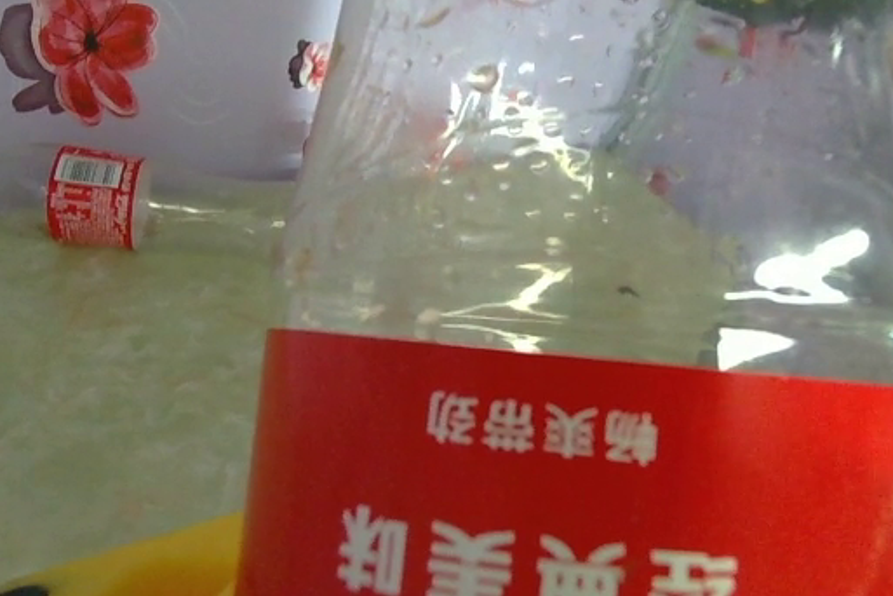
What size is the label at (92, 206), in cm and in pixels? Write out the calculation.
True size ≈ 5.9 cm
Edge pixels: (88, 244), (98, 152)
Apparent size = √((98 - 88)² + (244 - 152)²) = 93 px
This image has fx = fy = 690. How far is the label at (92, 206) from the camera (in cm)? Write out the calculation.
Distance from the camera = focal length · true size / apparent size = 690 · 5.9 / 93 = 43.8 cm
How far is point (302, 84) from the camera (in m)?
0.565
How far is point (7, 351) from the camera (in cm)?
37.6
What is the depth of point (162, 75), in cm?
48.7
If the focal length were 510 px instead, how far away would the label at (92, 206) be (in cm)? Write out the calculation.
Distance from the camera = focal length · true size / apparent size = 510 · 5.9 / 93 = 32.4 cm
